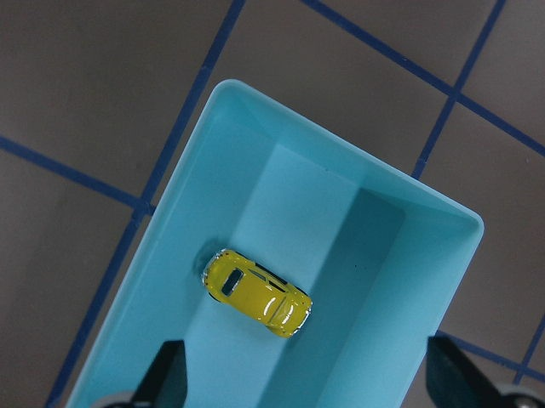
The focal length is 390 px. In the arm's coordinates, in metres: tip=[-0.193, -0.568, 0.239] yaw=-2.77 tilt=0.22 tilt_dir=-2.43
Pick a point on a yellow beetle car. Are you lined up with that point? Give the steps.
Yellow beetle car: pixel (235, 280)
Spot straight below the gripper: (242, 264)
Offset right in the picture ≈ -0.008 m
Offset up in the picture ≈ -0.014 m
Picture right, in the arm's axes = (cos(yaw), sin(yaw)) = (cos(-2.77), sin(-2.77)) = (-0.932, -0.363)
Picture up, in the arm's axes = (-sin(yaw), cos(yaw)) = (0.363, -0.932)
Move = offset right × picture right + offset up × picture up = -0.008 × (-0.932, -0.363) + (-0.014) × (0.363, -0.932) = (0.002, 0.016) m
Goal = tip + move = (-0.193, -0.568) + (0.002, 0.016) = (-0.191, -0.552) m
Distance to move = √(0.002² + 0.016²) = 0.016 m
Lined up (within 0.02 m)? 0.016 < 0.02, so yes
